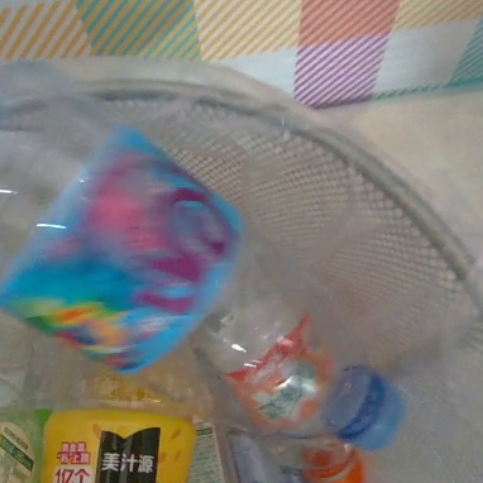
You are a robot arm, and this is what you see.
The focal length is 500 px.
How far apart sideways are the gripper tips and the orange-yellow label seen at [115, 467], and in what direction?
[1] left: 4.6 cm [2] right: 4.6 cm
1
How far must I push the gripper forward so the fingertips line up with the orange-yellow label seen at [115, 467]?
[1] 1.0 cm [2] 1.8 cm [3] 3.2 cm [4] 5.6 cm
4
For the hand to aim right at the orange-yellow label seen at [115, 467], up or down according to its camera?
[1] down [2] up
1
